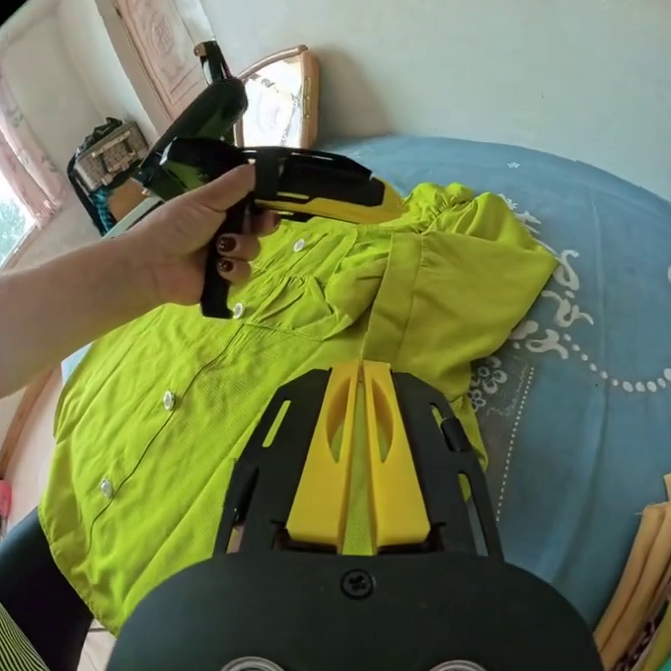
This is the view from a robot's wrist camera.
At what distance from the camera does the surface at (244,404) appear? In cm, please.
Estimated at 25.4 cm.
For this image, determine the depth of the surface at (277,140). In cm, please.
About 79.6 cm from the camera.
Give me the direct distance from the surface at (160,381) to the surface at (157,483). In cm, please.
My estimate is 13.8 cm.
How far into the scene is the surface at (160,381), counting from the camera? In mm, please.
The camera is 319 mm from the surface at (160,381).
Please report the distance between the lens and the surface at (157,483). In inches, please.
Estimated at 8.8 in.
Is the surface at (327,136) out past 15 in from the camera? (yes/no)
Yes
